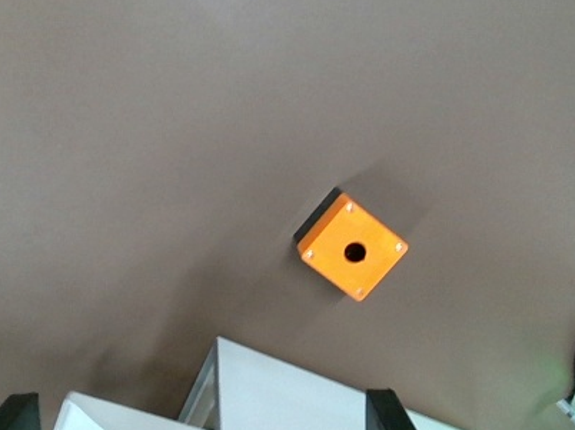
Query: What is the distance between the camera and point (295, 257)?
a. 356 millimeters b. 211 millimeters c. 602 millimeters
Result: c.
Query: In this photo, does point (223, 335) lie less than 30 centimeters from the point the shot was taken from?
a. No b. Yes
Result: a.
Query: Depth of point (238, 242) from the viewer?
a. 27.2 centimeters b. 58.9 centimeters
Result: b.
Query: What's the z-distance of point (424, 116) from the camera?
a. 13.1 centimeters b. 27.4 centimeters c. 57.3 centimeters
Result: c.
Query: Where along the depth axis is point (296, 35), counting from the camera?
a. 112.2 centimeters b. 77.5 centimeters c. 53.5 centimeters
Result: c.
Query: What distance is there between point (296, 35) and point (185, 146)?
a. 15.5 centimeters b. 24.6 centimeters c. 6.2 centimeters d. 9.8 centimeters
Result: a.
